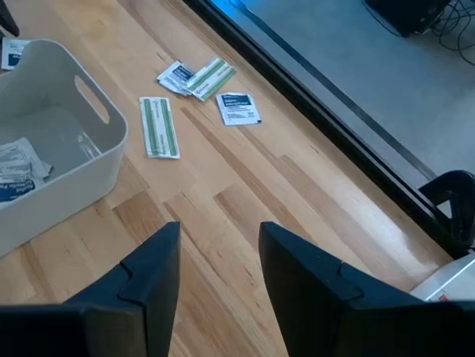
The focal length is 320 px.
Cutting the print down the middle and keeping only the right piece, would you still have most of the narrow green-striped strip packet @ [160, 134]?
no
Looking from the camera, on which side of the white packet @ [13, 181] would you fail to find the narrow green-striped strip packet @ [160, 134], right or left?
left
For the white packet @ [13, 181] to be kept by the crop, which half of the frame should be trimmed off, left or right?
right
